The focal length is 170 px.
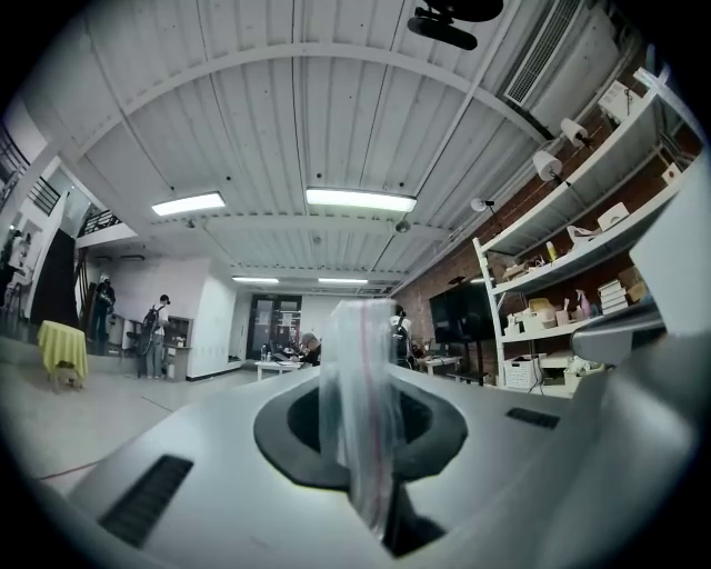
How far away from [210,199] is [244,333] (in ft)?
13.677

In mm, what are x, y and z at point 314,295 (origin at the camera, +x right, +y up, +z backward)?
(-1224, -395, -5132)

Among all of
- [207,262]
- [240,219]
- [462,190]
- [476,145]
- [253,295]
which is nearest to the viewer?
[476,145]

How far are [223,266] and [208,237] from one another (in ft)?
4.328

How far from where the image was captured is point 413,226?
2.660 m

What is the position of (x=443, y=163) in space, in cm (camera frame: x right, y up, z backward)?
(105.0, 139.2, -158.8)

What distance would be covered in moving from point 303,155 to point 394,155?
98.6 cm

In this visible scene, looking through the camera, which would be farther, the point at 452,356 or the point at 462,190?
the point at 452,356

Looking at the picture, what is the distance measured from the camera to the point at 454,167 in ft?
5.246

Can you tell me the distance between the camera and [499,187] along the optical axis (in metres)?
1.732

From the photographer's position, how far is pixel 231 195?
1.879 metres

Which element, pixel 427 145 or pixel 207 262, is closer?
pixel 427 145

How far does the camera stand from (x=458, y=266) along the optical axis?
254.8 cm

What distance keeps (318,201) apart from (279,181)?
68.3 centimetres

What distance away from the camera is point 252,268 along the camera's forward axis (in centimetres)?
403.6

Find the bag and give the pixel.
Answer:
(359, 366)

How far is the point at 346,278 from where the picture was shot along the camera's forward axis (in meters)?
3.984

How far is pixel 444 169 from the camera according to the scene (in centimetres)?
165.7
